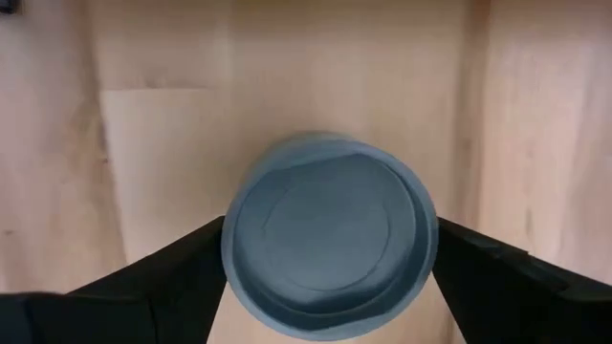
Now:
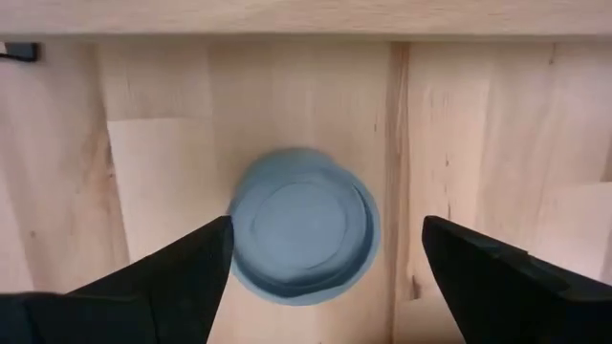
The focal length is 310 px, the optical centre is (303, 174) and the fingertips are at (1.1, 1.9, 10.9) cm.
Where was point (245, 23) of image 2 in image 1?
out of view
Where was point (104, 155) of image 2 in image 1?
[97, 133]
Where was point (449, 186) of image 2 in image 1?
[531, 183]
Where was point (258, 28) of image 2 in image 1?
out of view
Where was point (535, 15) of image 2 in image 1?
out of view
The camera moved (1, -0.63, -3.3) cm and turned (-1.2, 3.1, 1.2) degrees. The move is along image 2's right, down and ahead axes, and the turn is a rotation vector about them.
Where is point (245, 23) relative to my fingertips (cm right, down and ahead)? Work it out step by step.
Same point in image 1: out of view, so can't triangulate
Depth by eye ≈ 9.3 cm
Right of the camera = (x - centre x) × depth / focal length = (245 - 303) × 9.3 / 310 = -1.7 cm
Down from the camera = (y - centre y) × depth / focal length = (23 - 174) × 9.3 / 310 = -4.5 cm
From the fingertips = (right, down, depth) - fingertips = (-1.7, -4.5, 9.3) - (1.1, 1.9, 10.9) = (-2.8, -6.4, -1.6) cm
Would the fingertips close on that exact spot? no
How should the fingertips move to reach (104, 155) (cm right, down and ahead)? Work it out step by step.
Same point in image 1: (97, 133)
Lens distortion: small
Without the rotation = (97, 133) rotated by (1.2, -3.1, -1.2) degrees = (70, 129)
Parallax in x = 70 - 104 = -34 px
Pixels from centre = 70 - 303 = -233 px
Depth = (focal length × move right - pixels from centre × move ahead) / parallax = (310 × 1 - (-233) × (-3.3)) / (-34) = (310 - 768.9) / (-34) = -458.9 / (-34) = 13.5 cm
Right of the camera = (x - centre x) × depth / focal length = (104 - 303) × 13.5 / 310 = -8.7 cm
Down from the camera = (y - centre y) × depth / focal length = (155 - 174) × 13.5 / 310 = -0.8 cm
From the fingertips = (right, down, depth) - fingertips = (-8.7, -0.8, 13.5) - (1.1, 1.9, 10.9) = (-9.8, -2.7, 2.6) cm
Would the fingertips close on that exact spot? no
